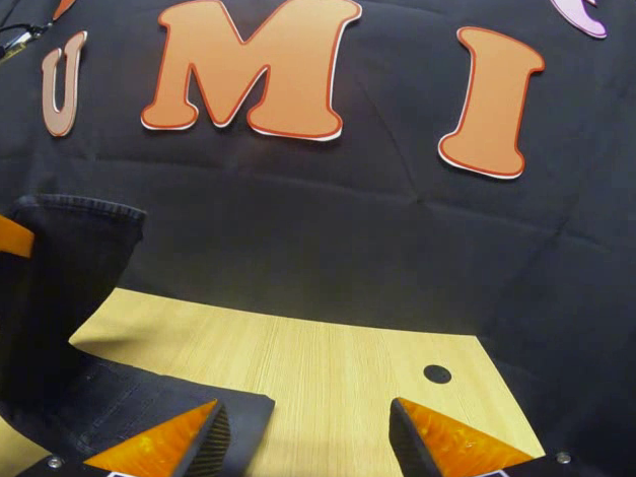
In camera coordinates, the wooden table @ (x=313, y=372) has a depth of 49.0 cm.
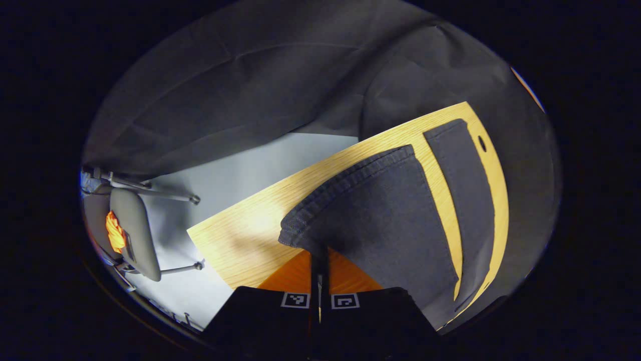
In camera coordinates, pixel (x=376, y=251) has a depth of 15.2 cm.
